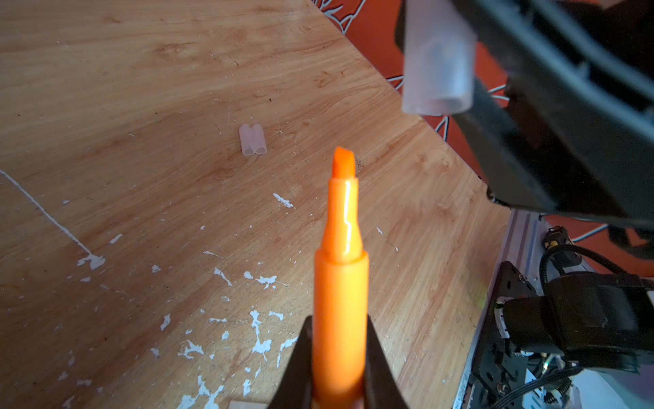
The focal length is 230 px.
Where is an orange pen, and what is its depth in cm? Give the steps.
Location: (341, 257)
Endpoints: (314, 277), (367, 279)
Span in the image = √((367 - 314)² + (279 - 277)²) = 53 px
Real span ≈ 1.5 cm
Depth = focal length · real span / span in the image = 230 · 1.5 / 53 = 6.5 cm
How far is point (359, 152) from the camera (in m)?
0.380
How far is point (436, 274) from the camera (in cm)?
33.2
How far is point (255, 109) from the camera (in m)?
0.336
